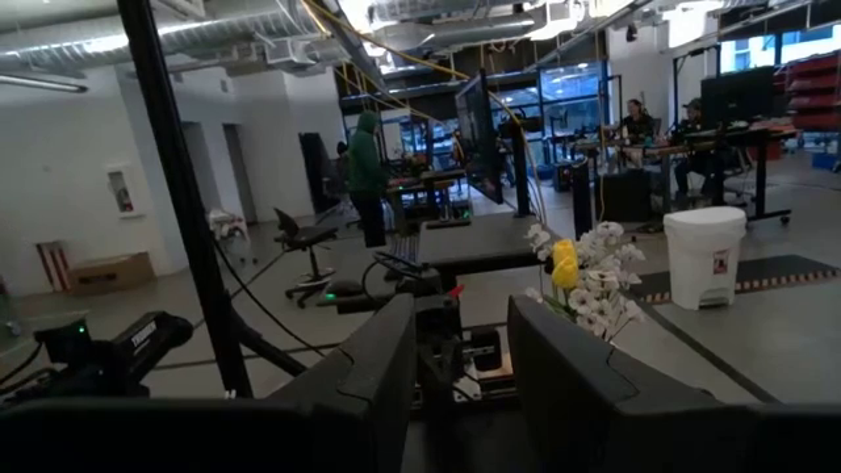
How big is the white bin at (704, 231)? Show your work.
Real size ≈ 61.8 cm
Edges: (703, 209), (712, 303)
Apparent size = sqrt((712 - 703)^2 + (303 - 209)^2) = 94 px
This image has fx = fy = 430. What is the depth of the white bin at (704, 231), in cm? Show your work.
Depth = focal length * real size / apparent size = 430 * 61.8 / 94 = 282.7 cm
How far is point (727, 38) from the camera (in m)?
5.058
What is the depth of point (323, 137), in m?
6.182
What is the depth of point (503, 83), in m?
5.842
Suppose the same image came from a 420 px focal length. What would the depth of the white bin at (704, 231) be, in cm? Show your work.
Depth = focal length * real size / apparent size = 420 * 61.8 / 94 = 276.1 cm
